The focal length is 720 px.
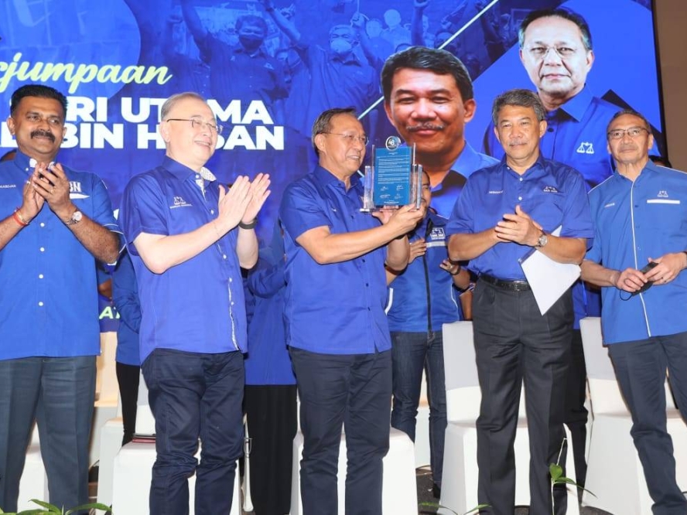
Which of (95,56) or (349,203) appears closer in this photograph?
(349,203)

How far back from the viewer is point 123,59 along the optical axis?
5004 millimetres

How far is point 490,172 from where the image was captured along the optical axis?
10.9 ft

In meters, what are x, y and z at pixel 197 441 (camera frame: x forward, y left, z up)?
(2.59, 0.52, -0.66)

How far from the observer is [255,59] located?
5.17m

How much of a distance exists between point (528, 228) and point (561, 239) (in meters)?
0.23

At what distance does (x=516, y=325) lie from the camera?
305cm

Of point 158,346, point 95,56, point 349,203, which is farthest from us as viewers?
point 95,56

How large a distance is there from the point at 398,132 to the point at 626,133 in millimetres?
2156

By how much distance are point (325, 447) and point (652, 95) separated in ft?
14.0

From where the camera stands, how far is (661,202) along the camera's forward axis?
3.40m

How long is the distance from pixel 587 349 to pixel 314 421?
1829mm

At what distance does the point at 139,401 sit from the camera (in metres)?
3.51

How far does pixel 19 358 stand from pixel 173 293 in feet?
2.09

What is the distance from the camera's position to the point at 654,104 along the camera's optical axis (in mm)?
5693

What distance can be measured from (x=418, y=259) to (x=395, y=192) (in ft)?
4.57

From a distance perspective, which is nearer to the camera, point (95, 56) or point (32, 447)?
point (32, 447)

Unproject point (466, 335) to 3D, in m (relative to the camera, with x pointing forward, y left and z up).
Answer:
(3.83, -0.65, -0.41)

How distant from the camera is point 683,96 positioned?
19.8ft

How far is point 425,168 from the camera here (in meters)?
5.45

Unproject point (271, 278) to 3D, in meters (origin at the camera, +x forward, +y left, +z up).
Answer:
(3.52, 0.35, -0.10)

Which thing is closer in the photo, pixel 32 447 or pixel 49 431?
pixel 49 431

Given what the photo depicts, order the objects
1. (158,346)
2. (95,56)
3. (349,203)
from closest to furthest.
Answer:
(158,346)
(349,203)
(95,56)
